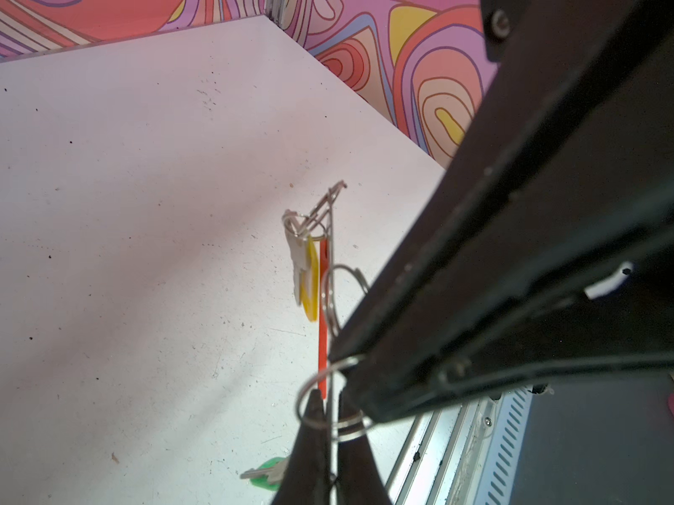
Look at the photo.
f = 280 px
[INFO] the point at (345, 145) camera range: 539 millimetres
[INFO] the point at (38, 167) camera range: 324 millimetres
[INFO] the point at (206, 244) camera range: 354 millimetres
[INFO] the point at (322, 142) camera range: 522 millimetres
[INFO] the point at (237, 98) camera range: 501 millimetres
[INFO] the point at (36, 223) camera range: 297 millimetres
